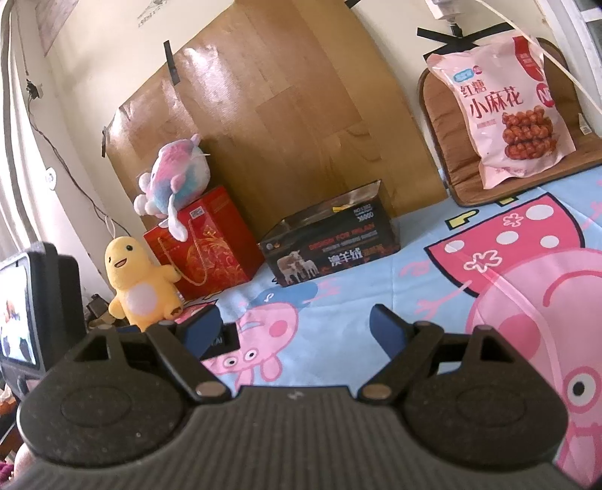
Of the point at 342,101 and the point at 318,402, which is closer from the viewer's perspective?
the point at 318,402

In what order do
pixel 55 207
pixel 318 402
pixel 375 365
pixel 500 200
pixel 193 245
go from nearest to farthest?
pixel 318 402, pixel 375 365, pixel 500 200, pixel 193 245, pixel 55 207

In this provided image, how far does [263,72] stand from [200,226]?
0.326 metres

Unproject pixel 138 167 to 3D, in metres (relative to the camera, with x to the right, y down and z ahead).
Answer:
(-0.419, -0.202, 0.655)

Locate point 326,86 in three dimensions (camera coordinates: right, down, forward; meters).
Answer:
(0.059, -0.277, 0.444)

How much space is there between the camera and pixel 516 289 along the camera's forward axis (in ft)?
0.590

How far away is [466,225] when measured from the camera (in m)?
0.316

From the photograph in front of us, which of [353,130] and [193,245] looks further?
[193,245]

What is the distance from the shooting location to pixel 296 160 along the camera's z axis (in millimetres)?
533

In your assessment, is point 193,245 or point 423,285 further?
point 193,245

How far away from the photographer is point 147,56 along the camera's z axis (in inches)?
20.19

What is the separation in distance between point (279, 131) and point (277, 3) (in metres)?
0.274

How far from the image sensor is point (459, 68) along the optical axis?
30.5 cm

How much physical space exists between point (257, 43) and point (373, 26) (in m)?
0.221

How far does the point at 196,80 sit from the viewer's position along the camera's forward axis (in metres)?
0.509

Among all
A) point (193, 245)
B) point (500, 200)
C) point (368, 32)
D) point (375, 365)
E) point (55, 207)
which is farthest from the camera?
point (55, 207)

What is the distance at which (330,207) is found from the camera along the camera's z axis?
49.3 centimetres

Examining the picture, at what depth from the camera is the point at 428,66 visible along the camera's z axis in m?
0.334

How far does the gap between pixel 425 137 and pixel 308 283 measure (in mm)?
337

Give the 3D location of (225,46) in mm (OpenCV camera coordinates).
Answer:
(-139, -398, 456)

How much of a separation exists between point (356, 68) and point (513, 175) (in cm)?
32.0

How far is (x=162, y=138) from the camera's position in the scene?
59.6cm

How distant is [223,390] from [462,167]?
524 millimetres
